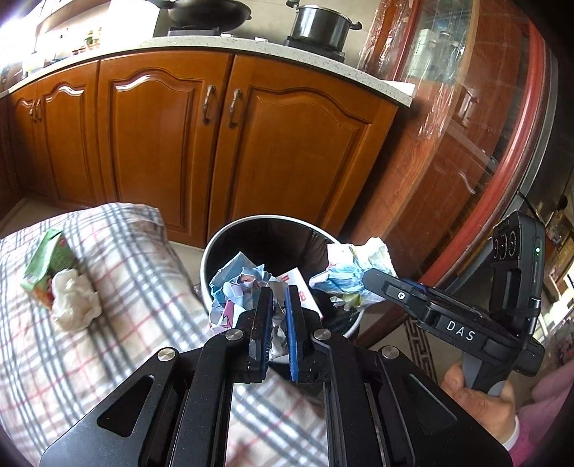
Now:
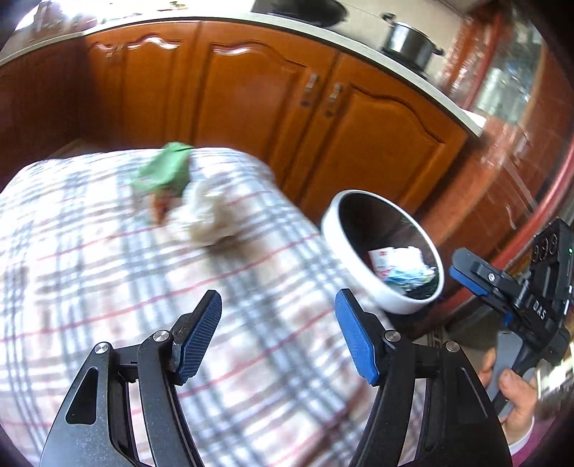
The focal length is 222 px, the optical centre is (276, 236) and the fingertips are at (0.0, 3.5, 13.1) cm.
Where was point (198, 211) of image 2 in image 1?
[62, 304]
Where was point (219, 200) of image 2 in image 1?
[76, 288]
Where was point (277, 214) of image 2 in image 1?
[142, 281]
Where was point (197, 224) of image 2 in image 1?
[61, 318]
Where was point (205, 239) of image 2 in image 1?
[75, 327]
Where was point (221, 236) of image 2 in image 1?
[90, 319]
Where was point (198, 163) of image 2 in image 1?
[80, 237]
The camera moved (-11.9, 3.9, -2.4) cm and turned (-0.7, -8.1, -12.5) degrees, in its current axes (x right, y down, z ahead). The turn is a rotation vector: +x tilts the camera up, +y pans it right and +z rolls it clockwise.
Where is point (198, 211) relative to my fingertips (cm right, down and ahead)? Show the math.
In image 1: (62, 304)
Lens distortion: too large to triangulate
Depth: about 17.3 cm
Right of the camera: about -6.4 cm
Down from the camera: about -2.1 cm
Offset = (right, down, depth) - fingertips = (-6.4, -2.1, 17.3) - (0.0, 3.5, 13.1) = (-6.4, -5.6, 4.2) cm
Between the fingers? no
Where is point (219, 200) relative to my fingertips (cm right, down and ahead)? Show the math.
In image 1: (76, 288)
Lens distortion: too large to triangulate
Depth: about 18.1 cm
Right of the camera: about -4.8 cm
Down from the camera: about -3.0 cm
Offset = (right, down, depth) - fingertips = (-4.8, -3.0, 18.1) - (0.0, 3.5, 13.1) = (-4.8, -6.5, 5.0) cm
Between the fingers? no
